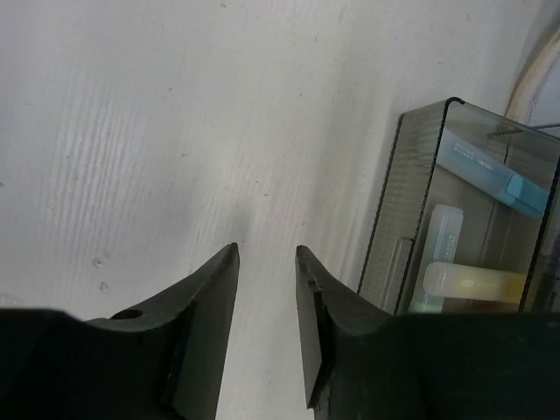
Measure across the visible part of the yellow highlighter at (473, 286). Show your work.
Real span ≈ 2.2 cm
Opposite edges: (472, 298), (476, 267)
Apparent span = √((476 − 472)² + (298 − 267)²) = 31 px
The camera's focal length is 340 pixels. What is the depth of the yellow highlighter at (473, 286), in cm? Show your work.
Distance from the camera = focal length × real span / apparent span = 340 × 2.2 / 31 = 24.1 cm
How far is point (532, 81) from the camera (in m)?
0.266
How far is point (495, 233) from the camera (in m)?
0.274
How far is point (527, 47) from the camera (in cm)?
26.6
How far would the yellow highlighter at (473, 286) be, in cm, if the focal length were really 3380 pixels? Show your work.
Distance from the camera = focal length × real span / apparent span = 3380 × 2.2 / 31 = 239.9 cm
